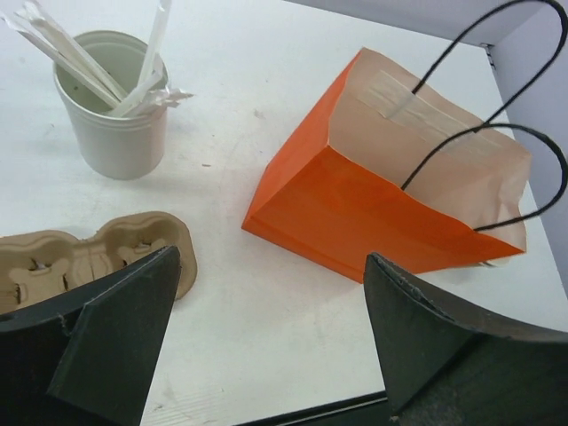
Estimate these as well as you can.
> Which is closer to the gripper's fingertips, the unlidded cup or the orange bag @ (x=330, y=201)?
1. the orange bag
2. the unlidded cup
1. the orange bag
